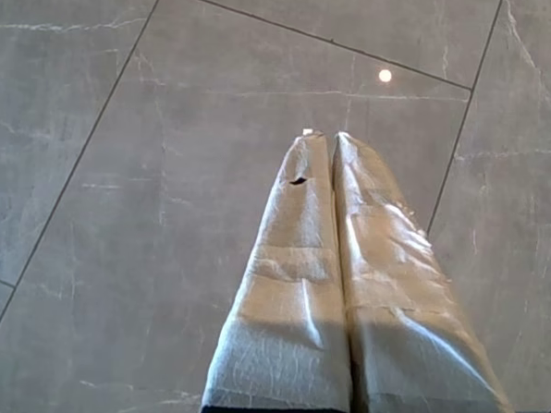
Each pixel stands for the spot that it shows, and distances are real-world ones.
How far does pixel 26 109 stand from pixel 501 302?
23.33 inches

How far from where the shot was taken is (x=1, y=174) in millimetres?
699

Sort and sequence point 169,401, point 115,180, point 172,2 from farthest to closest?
point 172,2, point 115,180, point 169,401

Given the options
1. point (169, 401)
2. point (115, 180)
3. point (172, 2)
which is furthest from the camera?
point (172, 2)

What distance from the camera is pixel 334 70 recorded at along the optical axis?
0.728 metres

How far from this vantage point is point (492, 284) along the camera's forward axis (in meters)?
0.660

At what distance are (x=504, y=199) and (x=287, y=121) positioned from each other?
264 mm

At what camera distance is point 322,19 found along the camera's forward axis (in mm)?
746

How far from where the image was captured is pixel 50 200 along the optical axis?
691 mm

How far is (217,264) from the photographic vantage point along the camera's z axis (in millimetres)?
670

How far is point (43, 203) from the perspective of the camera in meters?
0.690

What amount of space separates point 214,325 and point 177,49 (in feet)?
1.113

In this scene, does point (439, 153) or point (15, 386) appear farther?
point (439, 153)

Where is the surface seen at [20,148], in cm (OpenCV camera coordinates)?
(-30.3, -6.9, 70.7)

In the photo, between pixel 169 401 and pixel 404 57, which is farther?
pixel 404 57

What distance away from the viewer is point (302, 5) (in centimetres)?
75.2

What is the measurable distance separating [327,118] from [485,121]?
0.187 meters

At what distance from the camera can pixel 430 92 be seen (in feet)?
2.358

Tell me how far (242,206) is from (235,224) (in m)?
0.022

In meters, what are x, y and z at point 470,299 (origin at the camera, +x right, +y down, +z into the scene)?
(0.210, 0.101, 0.656)

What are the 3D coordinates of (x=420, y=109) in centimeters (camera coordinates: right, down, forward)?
(17.1, -11.6, 71.4)

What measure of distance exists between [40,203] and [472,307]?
49.8 centimetres
